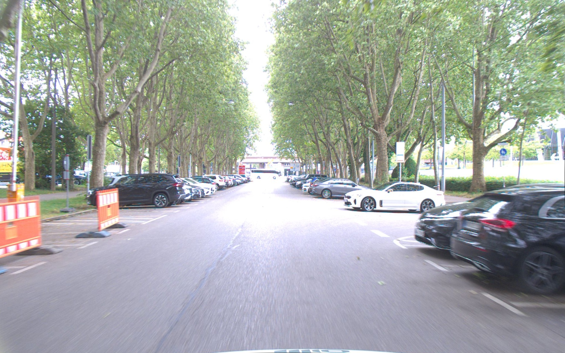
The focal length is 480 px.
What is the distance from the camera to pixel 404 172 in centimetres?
5542

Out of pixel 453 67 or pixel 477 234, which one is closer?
pixel 477 234

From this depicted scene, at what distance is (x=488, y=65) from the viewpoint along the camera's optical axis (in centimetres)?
2975

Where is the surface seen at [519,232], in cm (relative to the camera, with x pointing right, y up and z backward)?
(319, -77, -651)

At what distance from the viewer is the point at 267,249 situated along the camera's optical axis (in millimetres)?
9954

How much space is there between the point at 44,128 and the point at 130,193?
742 inches

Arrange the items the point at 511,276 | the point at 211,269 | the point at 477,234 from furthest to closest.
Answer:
the point at 211,269 > the point at 477,234 > the point at 511,276

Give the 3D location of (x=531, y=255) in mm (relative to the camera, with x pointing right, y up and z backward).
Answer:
(3331, -1060, -6471)

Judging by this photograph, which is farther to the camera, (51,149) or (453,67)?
(453,67)

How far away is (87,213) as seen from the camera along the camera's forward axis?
21.6m

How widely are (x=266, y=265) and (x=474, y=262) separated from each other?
10.9ft

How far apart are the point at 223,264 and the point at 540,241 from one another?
4.95 metres

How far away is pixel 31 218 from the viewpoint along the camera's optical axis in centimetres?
929

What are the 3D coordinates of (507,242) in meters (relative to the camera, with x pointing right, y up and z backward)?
(3.03, -0.90, -6.52)

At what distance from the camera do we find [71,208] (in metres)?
23.6

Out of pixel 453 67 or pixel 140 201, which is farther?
pixel 453 67

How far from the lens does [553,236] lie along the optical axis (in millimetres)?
6392

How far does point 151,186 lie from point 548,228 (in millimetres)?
19685

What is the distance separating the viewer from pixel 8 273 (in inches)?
304

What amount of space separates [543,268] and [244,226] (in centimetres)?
914

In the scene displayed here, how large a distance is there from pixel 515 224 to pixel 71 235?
36.2 feet

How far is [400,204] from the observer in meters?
22.2

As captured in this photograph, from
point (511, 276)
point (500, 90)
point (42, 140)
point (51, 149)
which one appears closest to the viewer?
point (511, 276)
